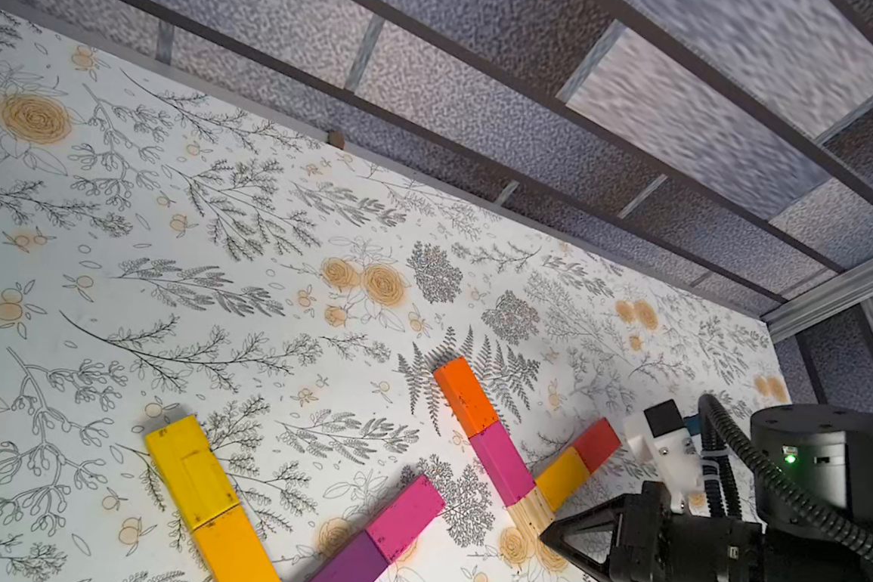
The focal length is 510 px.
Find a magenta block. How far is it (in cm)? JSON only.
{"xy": [407, 514], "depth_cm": 35.8}
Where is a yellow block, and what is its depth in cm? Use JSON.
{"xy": [190, 475], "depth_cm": 29.8}
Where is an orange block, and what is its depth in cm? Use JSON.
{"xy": [466, 396], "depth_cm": 42.5}
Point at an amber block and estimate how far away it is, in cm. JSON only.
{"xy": [238, 568], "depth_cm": 29.1}
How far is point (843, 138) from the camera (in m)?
0.560
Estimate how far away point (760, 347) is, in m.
0.762
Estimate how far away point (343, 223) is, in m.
0.450
